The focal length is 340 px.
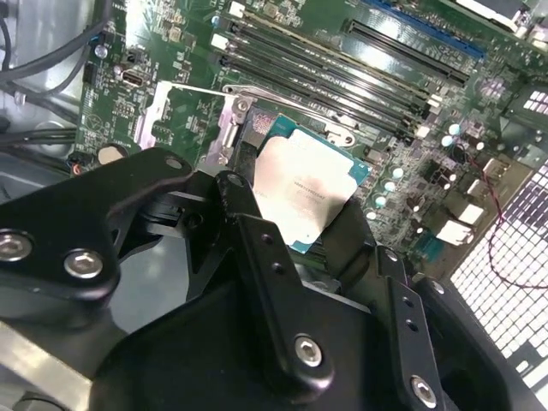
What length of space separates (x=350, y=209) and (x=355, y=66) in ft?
0.43

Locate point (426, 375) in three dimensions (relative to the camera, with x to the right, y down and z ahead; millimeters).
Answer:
(33, 36, 71)

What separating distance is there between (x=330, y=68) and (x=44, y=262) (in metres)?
0.21

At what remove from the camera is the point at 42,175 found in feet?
0.90

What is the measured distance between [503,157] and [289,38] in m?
0.18

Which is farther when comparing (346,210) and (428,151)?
(428,151)

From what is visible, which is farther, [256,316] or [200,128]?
[200,128]

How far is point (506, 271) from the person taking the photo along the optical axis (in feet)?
0.73

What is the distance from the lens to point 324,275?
0.31 metres

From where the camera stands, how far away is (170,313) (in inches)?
2.62

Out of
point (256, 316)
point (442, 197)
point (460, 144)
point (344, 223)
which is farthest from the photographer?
point (442, 197)

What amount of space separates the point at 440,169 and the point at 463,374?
195 millimetres

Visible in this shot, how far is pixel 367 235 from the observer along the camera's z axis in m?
0.13

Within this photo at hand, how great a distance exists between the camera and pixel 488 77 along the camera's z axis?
23.5 cm

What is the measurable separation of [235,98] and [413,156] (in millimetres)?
143

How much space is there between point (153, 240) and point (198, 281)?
0.060 ft

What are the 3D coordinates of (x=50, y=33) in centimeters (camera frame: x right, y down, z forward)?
(-15.4, -11.8, 23.3)

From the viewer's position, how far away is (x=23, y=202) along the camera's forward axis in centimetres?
6.6

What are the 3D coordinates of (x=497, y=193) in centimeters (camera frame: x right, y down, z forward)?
(16.8, -0.8, 25.0)

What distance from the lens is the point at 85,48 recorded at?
0.757ft

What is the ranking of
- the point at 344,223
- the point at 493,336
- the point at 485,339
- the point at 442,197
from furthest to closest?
the point at 442,197 > the point at 493,336 > the point at 344,223 > the point at 485,339

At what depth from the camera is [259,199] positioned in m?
0.14

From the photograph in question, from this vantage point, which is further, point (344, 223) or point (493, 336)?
point (493, 336)
